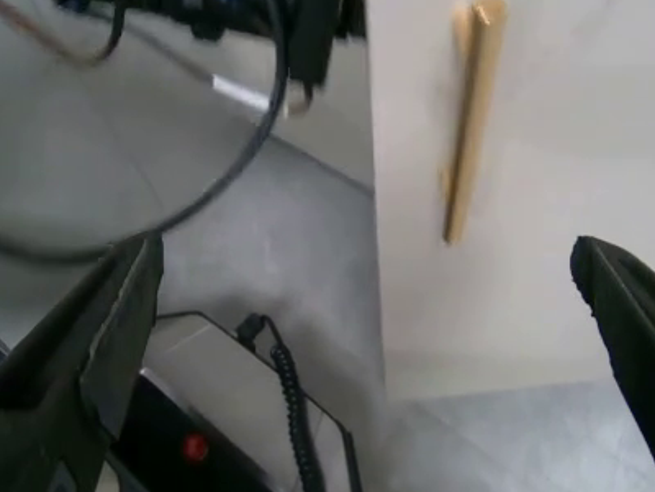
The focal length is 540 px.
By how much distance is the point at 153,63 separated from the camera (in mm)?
836

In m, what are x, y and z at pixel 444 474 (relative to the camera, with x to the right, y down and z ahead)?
(0.170, 0.332, 0.766)

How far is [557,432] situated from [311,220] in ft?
1.74

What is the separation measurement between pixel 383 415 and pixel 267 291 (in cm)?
29.1

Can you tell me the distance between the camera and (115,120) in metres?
0.84

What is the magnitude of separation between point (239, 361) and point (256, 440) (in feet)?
0.30

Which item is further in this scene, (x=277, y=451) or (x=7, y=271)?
(x=7, y=271)

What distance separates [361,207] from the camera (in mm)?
981

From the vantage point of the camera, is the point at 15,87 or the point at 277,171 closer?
the point at 15,87

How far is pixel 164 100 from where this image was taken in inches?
35.19

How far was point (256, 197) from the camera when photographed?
102.9 cm

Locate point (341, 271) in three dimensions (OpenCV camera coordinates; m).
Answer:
(0.024, 0.045, 0.936)

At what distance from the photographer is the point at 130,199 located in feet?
3.11

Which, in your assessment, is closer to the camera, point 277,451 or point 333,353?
point 277,451

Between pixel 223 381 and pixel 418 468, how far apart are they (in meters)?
0.34

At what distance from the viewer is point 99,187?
88.3 centimetres

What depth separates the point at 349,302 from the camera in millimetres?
907

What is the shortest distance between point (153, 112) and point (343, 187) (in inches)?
13.92

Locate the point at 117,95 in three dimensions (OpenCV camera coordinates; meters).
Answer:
(-0.317, -0.225, 0.819)

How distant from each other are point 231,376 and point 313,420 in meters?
0.11

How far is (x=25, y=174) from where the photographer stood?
2.537 ft
